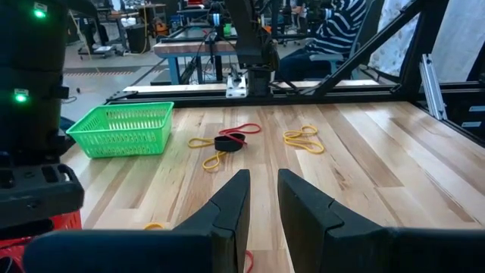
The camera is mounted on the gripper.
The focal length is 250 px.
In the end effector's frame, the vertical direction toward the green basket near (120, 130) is down.
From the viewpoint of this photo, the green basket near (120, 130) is 0.38 m away.
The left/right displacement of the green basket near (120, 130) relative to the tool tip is 0.20 m to the left.
